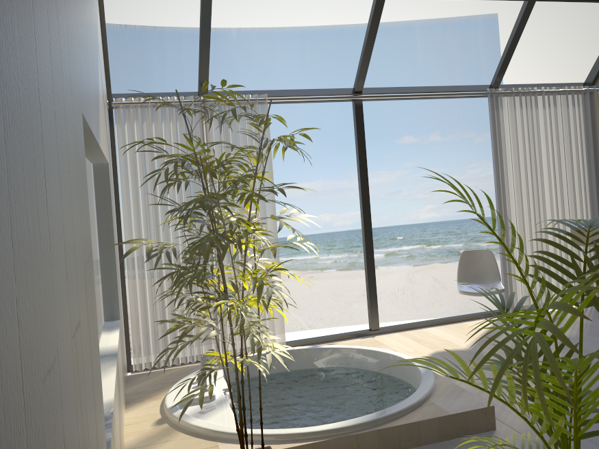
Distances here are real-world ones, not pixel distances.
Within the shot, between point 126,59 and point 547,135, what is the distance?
11255mm

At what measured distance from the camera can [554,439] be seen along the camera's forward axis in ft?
4.80

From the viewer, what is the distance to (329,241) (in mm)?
15794

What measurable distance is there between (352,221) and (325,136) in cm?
233

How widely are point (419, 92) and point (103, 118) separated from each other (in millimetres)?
2977

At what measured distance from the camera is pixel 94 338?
151 cm

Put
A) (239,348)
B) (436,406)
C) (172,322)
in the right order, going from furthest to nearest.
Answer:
(239,348)
(436,406)
(172,322)

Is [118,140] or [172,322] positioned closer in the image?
[172,322]

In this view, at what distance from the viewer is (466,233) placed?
15.8 meters

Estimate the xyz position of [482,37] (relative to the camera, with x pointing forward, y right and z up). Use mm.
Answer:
(15474, 4806, 4880)

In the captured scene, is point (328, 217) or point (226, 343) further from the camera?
point (328, 217)

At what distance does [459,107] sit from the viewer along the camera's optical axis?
15643mm

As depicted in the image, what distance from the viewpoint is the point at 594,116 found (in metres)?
5.75

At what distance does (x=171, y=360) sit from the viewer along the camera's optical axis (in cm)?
478

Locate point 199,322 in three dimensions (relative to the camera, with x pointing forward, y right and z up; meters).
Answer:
(2.27, -0.37, -0.36)

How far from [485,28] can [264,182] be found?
498 inches

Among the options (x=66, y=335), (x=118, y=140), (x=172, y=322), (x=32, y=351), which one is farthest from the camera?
(x=118, y=140)

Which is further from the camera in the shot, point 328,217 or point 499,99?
point 328,217

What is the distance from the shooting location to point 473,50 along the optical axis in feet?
50.9

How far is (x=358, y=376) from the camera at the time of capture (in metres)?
4.17

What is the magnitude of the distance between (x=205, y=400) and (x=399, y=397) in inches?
45.3

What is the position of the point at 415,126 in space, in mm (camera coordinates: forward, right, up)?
(15705, 3057, 2560)

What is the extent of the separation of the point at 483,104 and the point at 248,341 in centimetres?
1253
